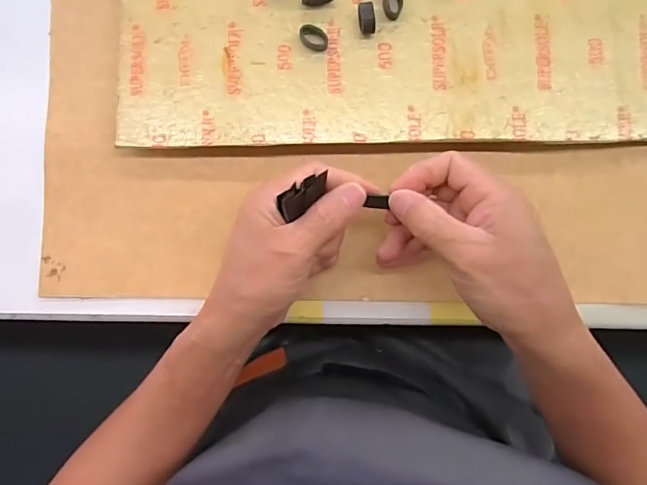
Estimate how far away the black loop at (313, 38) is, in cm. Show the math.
Opposite edges: (299, 39), (328, 39)
True size ~ 2.1 cm
Size in pixels = 328 - 299 = 29 px
Focal length ~ 470 px
Distance from the camera = focal length * true size / size in pixels = 470 * 2.1 / 29 = 34.0 cm
